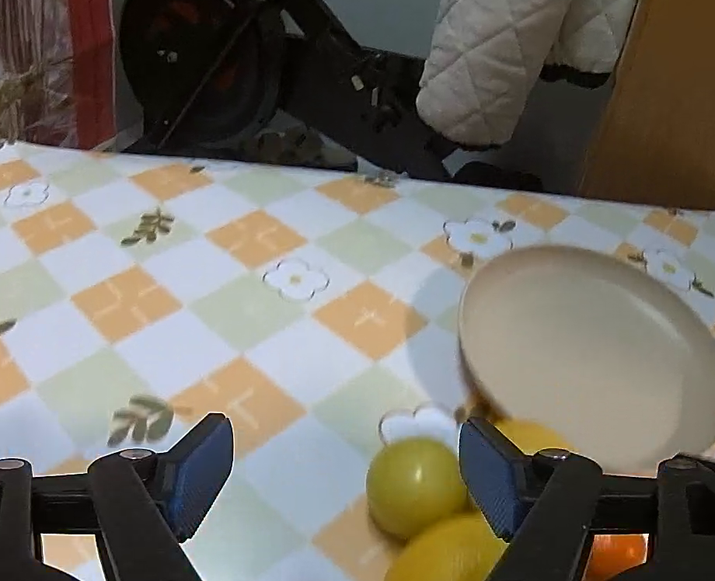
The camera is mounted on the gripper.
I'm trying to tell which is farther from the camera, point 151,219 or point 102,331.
point 151,219

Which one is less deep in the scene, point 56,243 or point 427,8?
point 56,243

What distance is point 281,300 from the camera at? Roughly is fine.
38 cm

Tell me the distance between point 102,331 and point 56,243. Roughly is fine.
10 cm

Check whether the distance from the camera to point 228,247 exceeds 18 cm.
yes

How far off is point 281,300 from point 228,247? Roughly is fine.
7 cm

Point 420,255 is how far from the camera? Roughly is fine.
43 cm

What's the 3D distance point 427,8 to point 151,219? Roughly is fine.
106 cm

